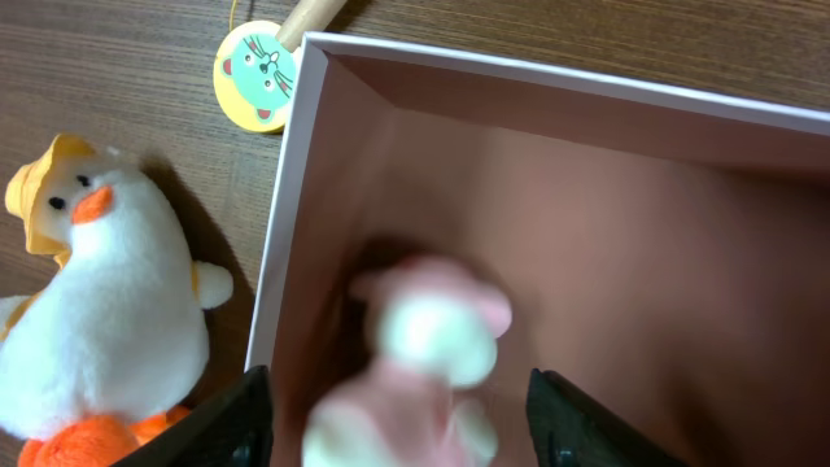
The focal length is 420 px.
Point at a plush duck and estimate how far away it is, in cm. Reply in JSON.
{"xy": [105, 336], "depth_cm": 16.3}
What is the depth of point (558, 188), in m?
0.18
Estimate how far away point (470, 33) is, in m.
0.18
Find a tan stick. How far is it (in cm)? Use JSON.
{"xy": [289, 34], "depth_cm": 18.8}
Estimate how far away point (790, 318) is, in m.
0.17
